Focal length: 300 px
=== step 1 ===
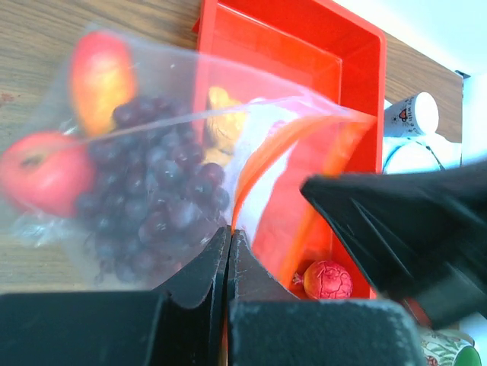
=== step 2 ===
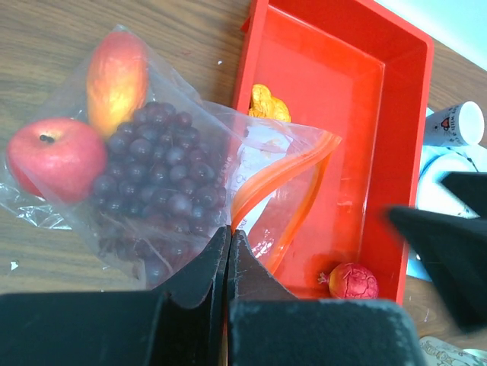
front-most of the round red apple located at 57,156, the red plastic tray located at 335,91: round red apple
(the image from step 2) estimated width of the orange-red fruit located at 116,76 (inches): 2.3
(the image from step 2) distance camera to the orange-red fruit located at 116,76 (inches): 11.4
